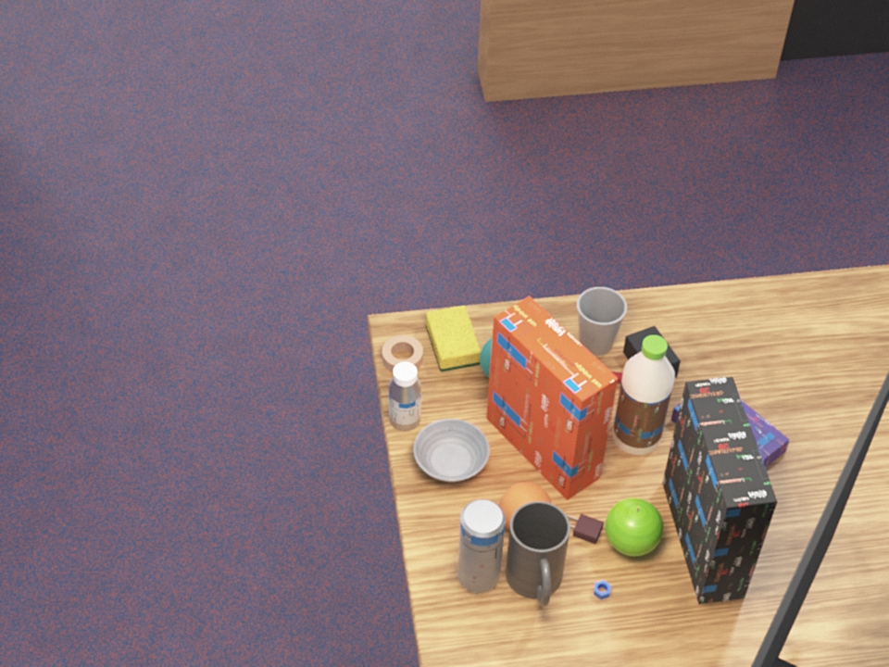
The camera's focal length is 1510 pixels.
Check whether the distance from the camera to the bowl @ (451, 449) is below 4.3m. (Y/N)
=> Y
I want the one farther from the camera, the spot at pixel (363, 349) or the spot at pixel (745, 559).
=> spot at pixel (363, 349)
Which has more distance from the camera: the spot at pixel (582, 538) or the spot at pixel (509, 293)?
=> spot at pixel (509, 293)
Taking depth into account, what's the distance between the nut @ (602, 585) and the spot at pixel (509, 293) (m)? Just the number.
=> 1.61
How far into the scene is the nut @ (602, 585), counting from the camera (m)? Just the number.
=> 1.86
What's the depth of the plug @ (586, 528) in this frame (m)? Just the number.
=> 1.90
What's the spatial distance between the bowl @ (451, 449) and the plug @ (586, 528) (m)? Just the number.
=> 0.21
